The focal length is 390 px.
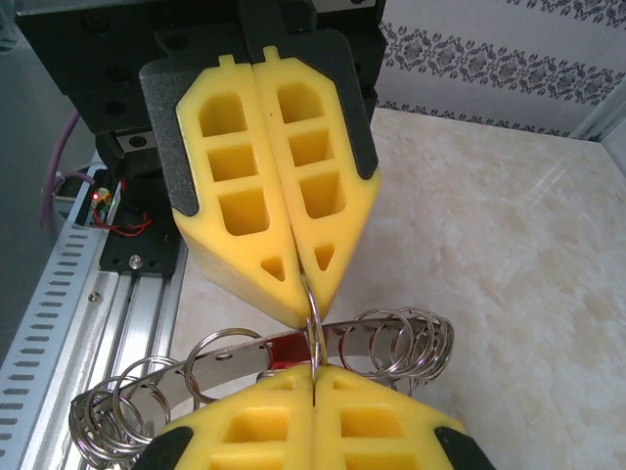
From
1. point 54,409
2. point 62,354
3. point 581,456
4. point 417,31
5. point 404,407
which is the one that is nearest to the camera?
point 404,407

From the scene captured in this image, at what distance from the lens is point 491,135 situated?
66.1 cm

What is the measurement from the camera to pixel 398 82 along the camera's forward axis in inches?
26.88

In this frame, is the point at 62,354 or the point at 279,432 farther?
the point at 62,354

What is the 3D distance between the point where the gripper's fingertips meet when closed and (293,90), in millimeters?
73

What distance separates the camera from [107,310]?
1.169ft

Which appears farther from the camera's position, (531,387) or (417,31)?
(417,31)

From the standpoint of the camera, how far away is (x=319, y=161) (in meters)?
0.10

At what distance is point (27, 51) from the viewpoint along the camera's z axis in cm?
53.7

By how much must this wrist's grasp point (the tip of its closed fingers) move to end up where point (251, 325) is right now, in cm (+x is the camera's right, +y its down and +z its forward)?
(-6.0, 4.9, 28.3)

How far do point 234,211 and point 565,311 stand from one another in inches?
19.96

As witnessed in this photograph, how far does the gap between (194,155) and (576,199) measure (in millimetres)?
682

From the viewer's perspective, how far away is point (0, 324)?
1.084ft

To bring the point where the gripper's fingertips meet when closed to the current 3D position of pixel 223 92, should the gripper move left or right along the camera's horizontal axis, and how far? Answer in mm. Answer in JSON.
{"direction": "left", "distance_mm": 22}

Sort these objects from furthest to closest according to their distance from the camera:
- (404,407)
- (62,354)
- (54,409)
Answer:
1. (62,354)
2. (54,409)
3. (404,407)

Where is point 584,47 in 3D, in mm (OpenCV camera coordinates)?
(458, -324, 643)

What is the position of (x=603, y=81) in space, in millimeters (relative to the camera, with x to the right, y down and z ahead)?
(531, -288, 698)

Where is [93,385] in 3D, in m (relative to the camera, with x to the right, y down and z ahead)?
(-0.183, 0.122, 0.318)

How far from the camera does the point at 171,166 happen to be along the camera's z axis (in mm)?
89

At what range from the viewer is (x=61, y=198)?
416 mm

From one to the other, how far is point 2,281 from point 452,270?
0.47 metres

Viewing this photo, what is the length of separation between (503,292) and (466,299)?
2.18 inches

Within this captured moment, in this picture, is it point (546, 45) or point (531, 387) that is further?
point (546, 45)

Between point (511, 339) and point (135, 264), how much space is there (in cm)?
41.0

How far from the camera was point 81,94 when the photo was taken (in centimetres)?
10.6

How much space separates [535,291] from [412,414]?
1.592 ft

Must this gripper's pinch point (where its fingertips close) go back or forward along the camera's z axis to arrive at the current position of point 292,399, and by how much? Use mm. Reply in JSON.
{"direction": "back", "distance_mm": 20}
